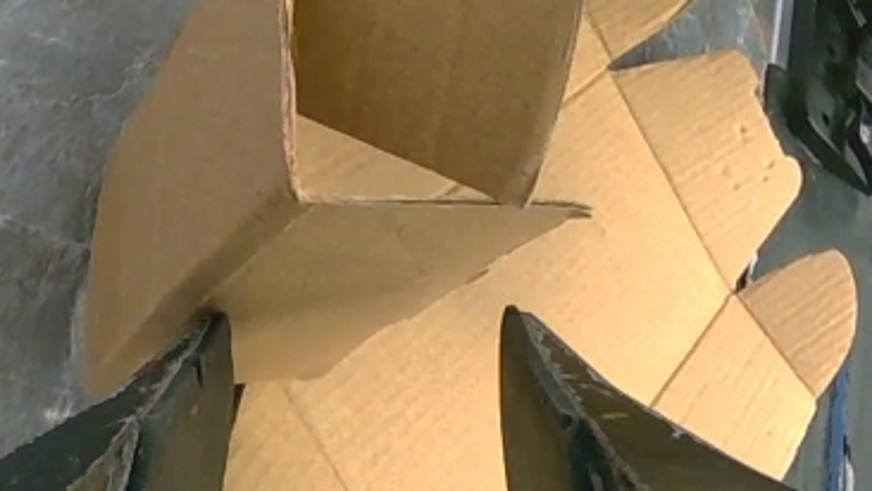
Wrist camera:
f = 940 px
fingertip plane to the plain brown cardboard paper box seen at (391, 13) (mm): 29
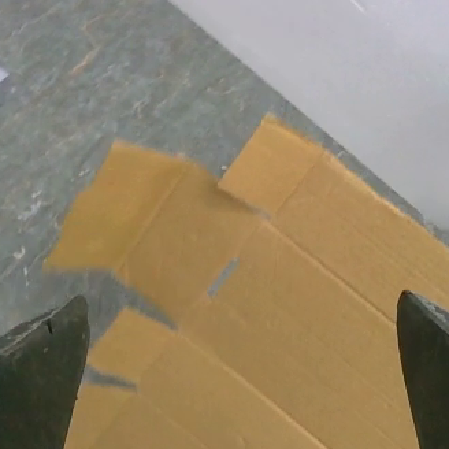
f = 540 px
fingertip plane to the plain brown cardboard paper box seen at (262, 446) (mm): 31
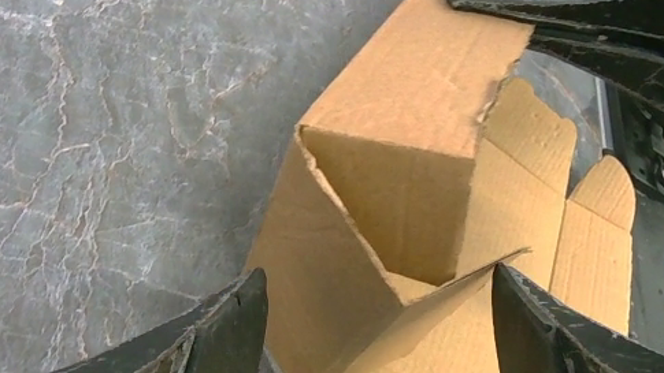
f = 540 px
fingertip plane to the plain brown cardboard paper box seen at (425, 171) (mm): 11
